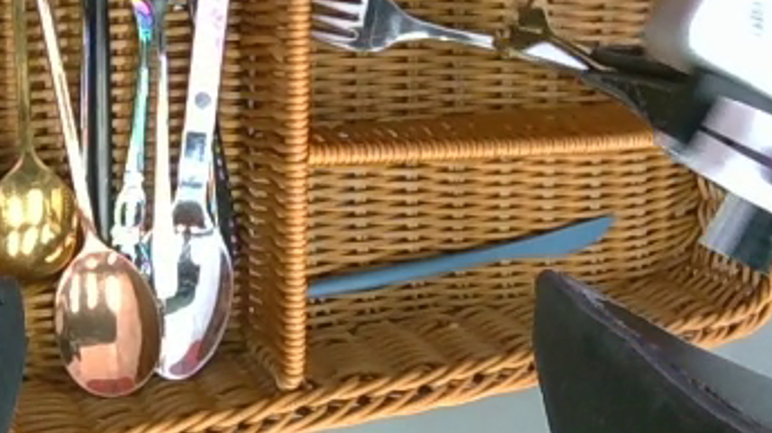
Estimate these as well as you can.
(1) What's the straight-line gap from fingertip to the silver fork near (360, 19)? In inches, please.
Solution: The silver fork near (360, 19) is located 9.3 in from the end effector's fingertips.
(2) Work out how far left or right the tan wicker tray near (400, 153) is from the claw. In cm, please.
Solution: Taken left-right from the claw, the tan wicker tray near (400, 153) is located 4.7 cm to the right.
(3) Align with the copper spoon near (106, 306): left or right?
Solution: For alignment with the copper spoon near (106, 306), the direction of travel is left.
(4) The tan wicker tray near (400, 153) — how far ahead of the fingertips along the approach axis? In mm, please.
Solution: Only counting the approach direction, the tan wicker tray near (400, 153) is forward of the fingertip plane by 139 mm.
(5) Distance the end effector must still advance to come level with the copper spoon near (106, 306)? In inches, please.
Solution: Measured along the approach axis, the fingertips are short of the copper spoon near (106, 306) by 3.5 in.
